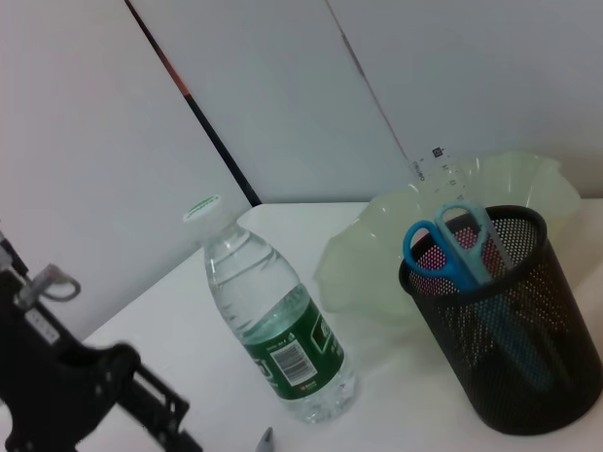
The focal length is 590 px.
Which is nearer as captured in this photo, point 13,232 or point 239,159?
point 13,232

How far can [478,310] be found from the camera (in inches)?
11.73

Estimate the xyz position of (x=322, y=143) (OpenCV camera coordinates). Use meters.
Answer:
(0.027, -0.106, 0.752)

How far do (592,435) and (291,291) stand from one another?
0.634ft

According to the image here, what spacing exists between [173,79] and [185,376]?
51.0cm

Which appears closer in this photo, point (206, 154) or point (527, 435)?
point (527, 435)

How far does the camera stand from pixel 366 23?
1.847 feet

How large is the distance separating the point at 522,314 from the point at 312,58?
438mm

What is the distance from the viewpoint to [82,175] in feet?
2.808

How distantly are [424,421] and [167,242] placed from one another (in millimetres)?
633

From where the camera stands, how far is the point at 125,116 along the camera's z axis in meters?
0.887

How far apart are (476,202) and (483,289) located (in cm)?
6.8

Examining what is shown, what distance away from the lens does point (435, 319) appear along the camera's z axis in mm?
316

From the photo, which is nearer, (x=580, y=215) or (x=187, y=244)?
(x=580, y=215)

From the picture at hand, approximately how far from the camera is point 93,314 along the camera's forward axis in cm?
87.7

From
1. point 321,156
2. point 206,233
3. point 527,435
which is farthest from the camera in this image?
point 321,156

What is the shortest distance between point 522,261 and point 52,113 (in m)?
0.727

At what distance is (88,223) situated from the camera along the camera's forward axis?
34.02 inches

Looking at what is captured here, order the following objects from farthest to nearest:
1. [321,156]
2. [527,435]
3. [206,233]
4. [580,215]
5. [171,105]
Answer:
[171,105] → [321,156] → [580,215] → [206,233] → [527,435]

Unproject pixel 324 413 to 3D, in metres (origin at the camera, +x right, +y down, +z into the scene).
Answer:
(0.016, 0.134, 0.423)

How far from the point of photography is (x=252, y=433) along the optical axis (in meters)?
0.461

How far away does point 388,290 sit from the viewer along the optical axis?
1.712ft

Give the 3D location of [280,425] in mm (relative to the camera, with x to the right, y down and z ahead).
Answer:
(-16, 152, 451)
